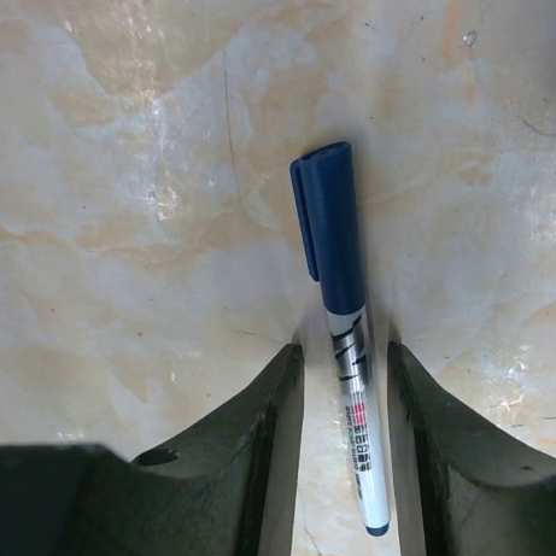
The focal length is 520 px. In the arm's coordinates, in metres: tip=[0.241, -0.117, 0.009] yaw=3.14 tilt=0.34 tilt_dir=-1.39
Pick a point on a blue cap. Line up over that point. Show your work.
Blue cap: at (323, 168)
Going straight down, the gripper lands at: (345, 357)
Gap right in the picture ≈ -0.004 m
Gap up in the picture ≈ 0.058 m
Picture right, in the arm's axes = (cos(yaw), sin(yaw)) = (cos(3.14), sin(3.14)) = (-1.000, 0.002)
Picture up, in the arm's axes = (-sin(yaw), cos(yaw)) = (-0.002, -1.000)
Move = gap right × picture right + gap up × picture up = -0.004 × (-1.000, 0.002) + 0.058 × (-0.002, -1.000) = (0.004, -0.058) m
Target = tip + move = (0.241, -0.117) + (0.004, -0.058) = (0.245, -0.175) m
Length of the move = √(0.004² + (-0.058)²) = 0.058 m
Lined up before the move (within 0.02 m)? 0.058 ≥ 0.02, so no
